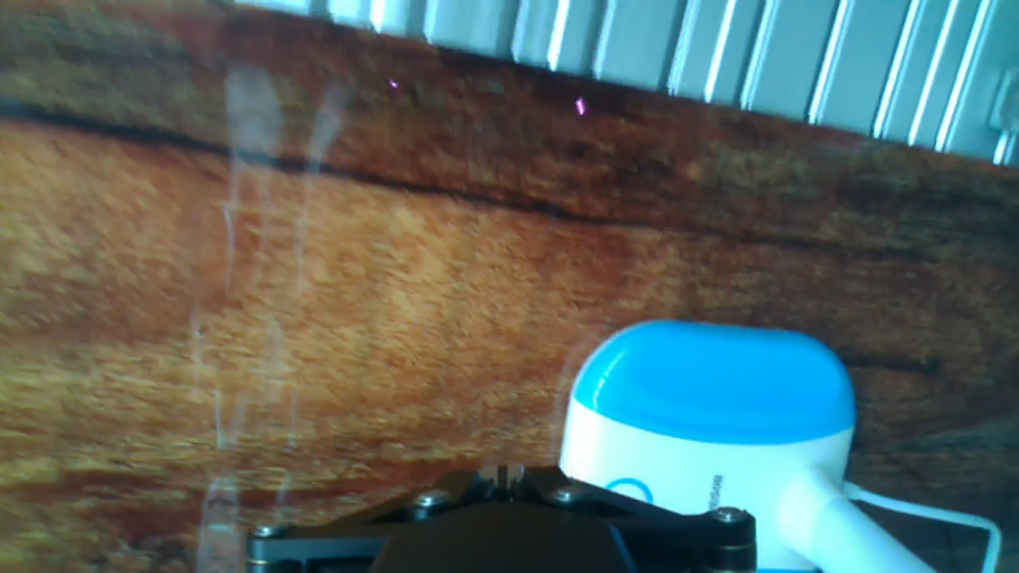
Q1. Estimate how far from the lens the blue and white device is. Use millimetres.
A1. 349

